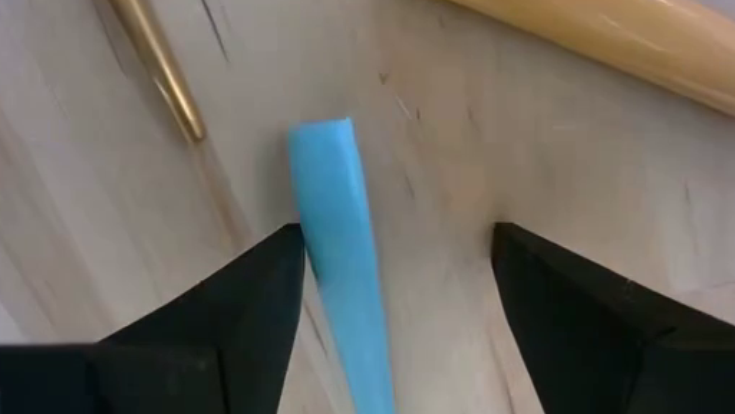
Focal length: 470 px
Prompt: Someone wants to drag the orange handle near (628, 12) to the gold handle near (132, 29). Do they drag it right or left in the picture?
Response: left

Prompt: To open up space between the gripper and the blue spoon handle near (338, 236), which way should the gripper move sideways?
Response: right

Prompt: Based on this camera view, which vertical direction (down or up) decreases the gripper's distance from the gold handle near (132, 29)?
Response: up

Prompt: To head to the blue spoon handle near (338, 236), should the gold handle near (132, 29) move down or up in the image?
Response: down

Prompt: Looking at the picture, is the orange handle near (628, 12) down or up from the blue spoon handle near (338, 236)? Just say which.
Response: up

